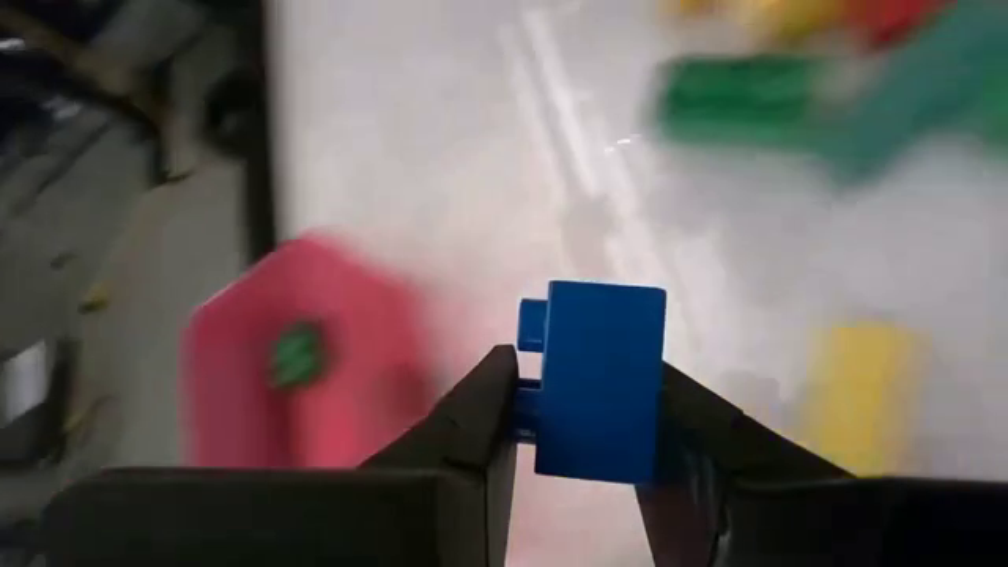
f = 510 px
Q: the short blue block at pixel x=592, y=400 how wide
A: Probably around 1.9 centimetres.
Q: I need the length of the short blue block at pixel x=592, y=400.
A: About 3.1 centimetres, I think.
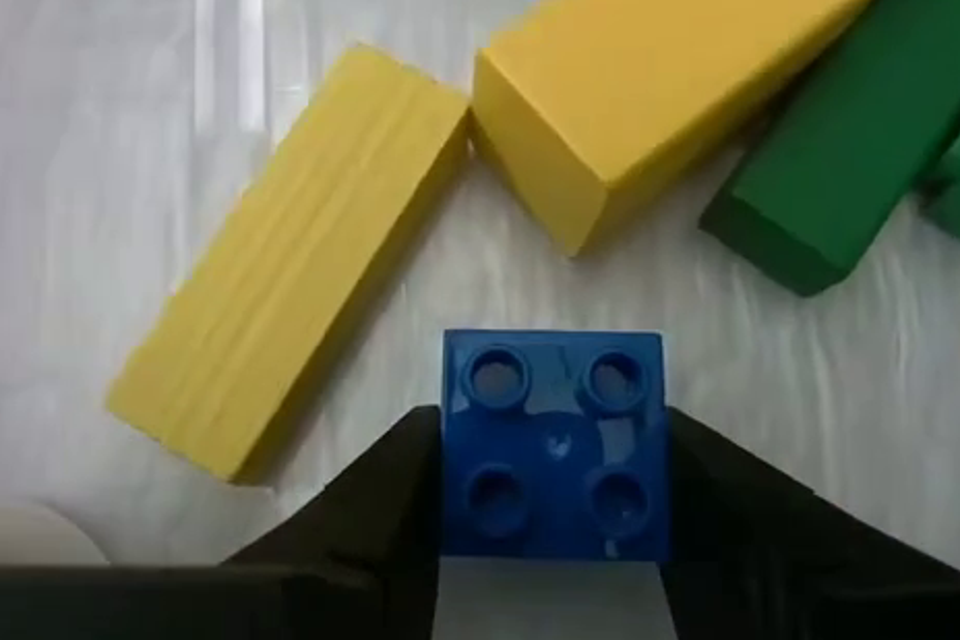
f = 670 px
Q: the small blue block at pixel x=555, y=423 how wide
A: Probably around 3.0 centimetres.
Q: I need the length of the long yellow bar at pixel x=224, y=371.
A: About 7.1 centimetres, I think.
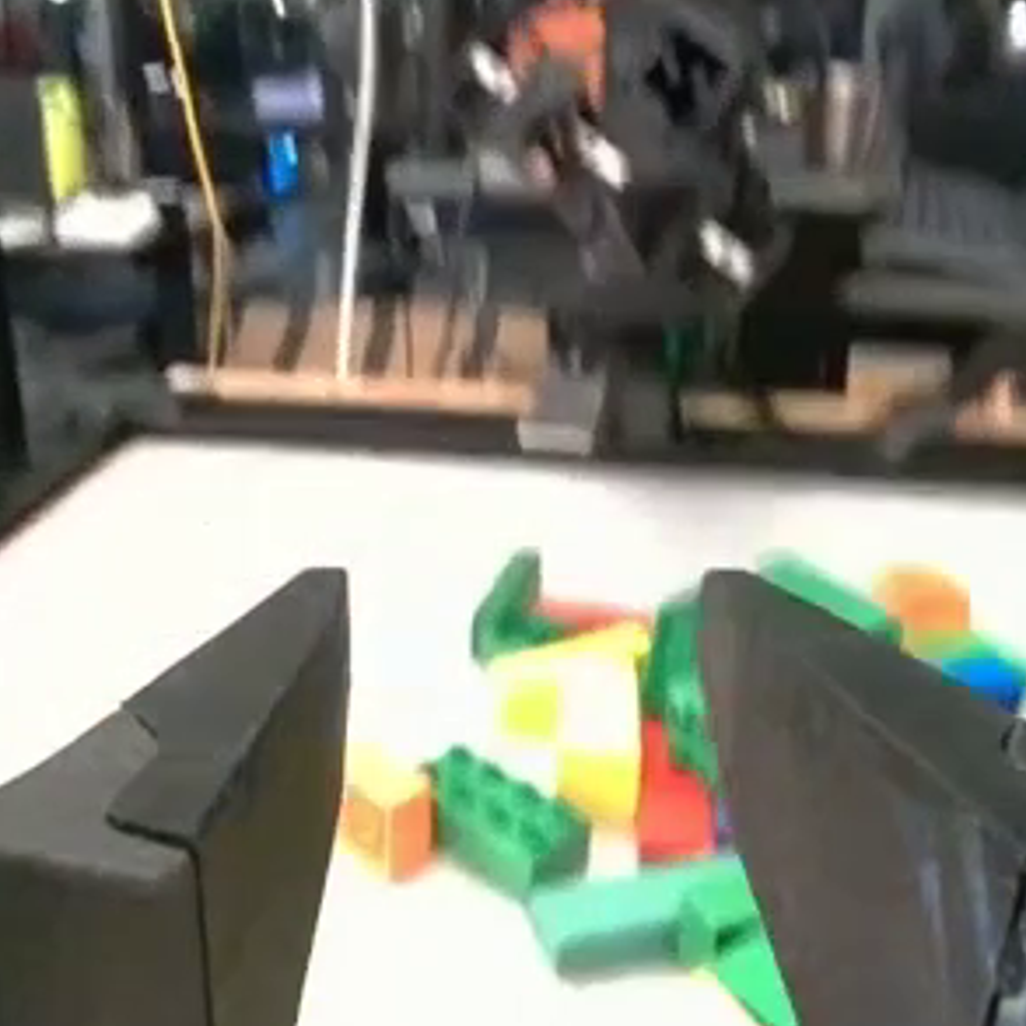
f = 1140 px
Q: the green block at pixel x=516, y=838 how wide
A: Probably around 3.2 centimetres.
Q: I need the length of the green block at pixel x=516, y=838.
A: About 5.5 centimetres, I think.
